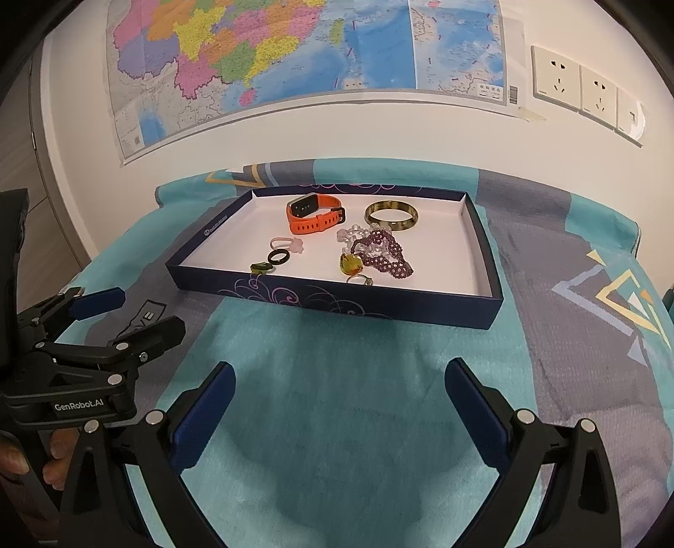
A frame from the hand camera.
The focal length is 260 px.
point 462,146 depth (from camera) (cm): 30.3
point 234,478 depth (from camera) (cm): 10.8
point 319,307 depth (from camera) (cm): 19.4
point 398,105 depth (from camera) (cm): 29.4
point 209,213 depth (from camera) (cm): 37.0
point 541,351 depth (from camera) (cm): 14.2
